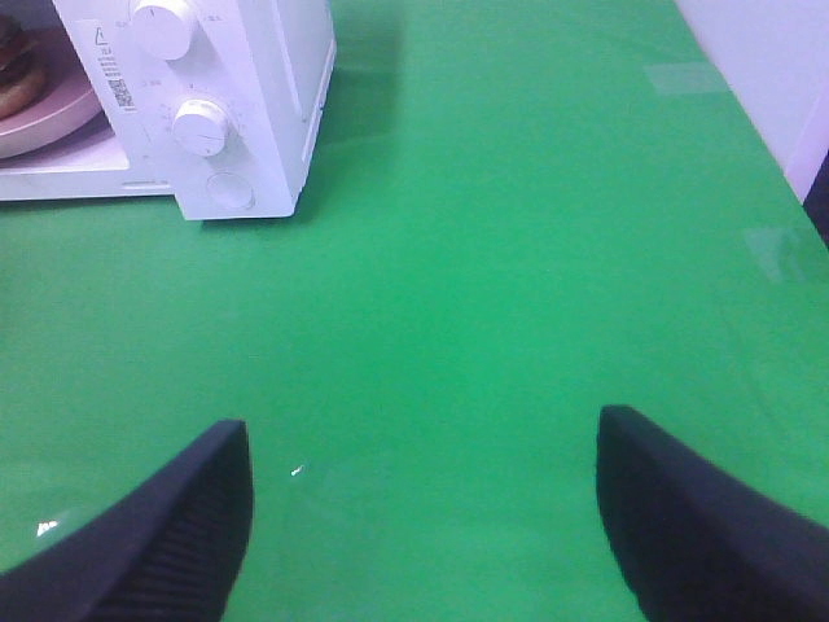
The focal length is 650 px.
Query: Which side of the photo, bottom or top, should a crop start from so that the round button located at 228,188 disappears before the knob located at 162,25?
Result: bottom
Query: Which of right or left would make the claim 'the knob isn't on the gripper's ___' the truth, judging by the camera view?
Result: right
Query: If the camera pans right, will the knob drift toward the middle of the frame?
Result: no
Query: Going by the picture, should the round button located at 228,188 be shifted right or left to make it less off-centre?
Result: right
